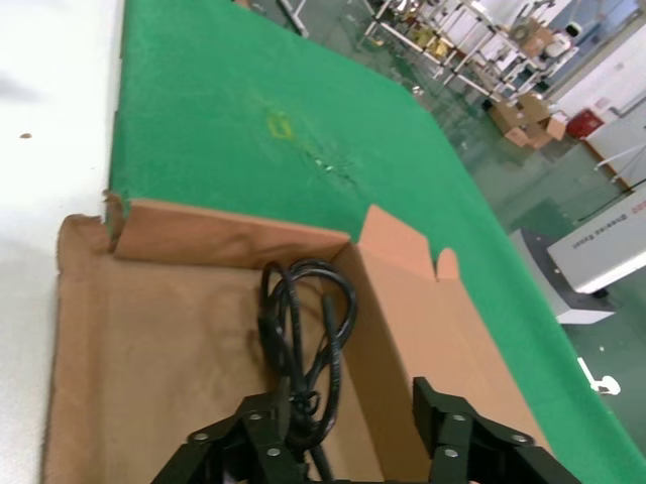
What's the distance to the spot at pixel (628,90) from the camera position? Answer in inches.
I'd estimate 216.8 inches.

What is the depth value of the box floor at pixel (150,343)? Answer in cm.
The depth is 24.1 centimetres.

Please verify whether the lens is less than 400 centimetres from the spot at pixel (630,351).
yes

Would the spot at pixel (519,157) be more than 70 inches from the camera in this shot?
yes

